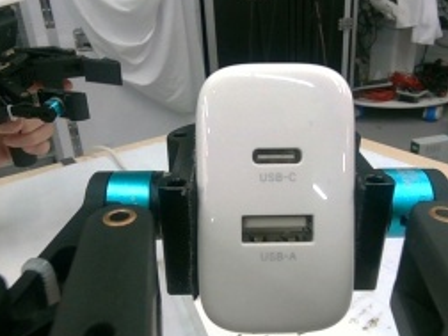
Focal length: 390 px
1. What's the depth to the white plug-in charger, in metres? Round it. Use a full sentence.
The distance from the camera to the white plug-in charger comes out to 0.09 m.
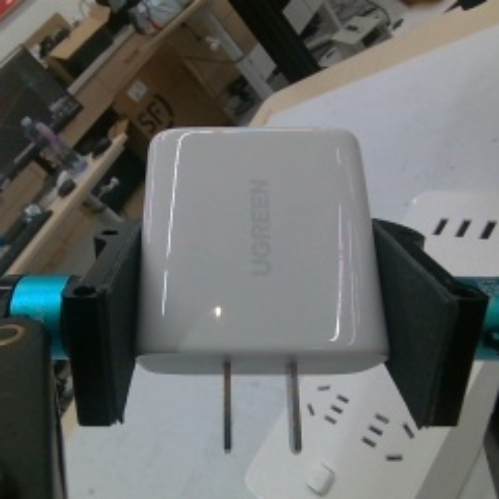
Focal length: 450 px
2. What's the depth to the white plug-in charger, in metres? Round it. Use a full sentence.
The distance from the camera to the white plug-in charger comes out to 0.09 m.
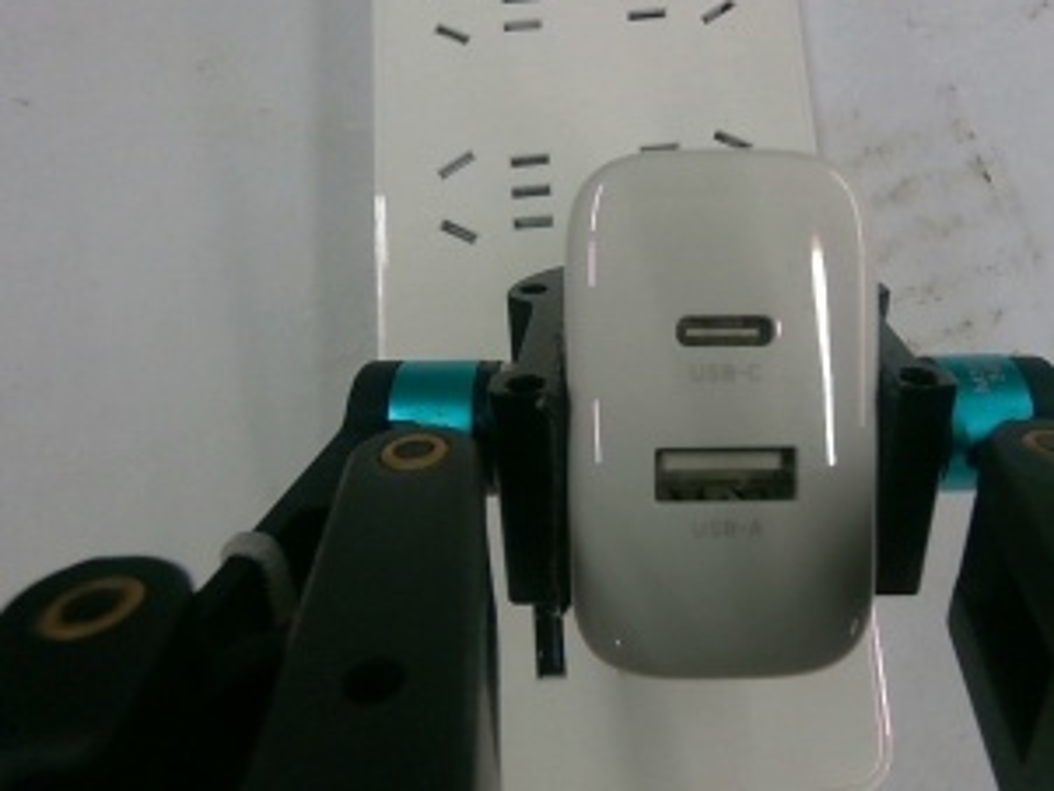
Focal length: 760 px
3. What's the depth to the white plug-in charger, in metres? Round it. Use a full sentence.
The distance from the camera to the white plug-in charger comes out to 0.09 m.
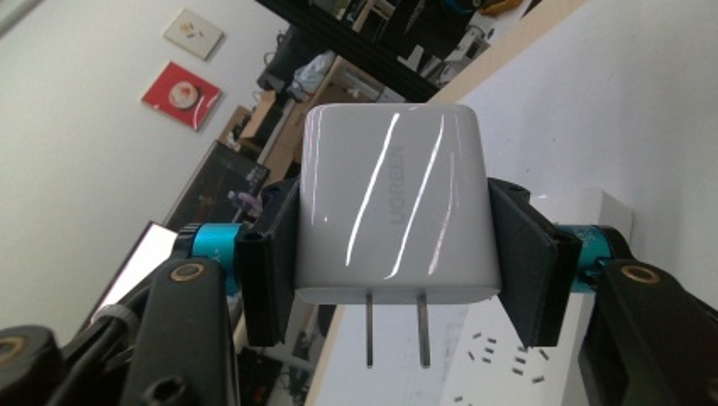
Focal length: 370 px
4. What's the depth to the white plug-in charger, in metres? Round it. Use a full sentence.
The distance from the camera to the white plug-in charger comes out to 0.09 m.
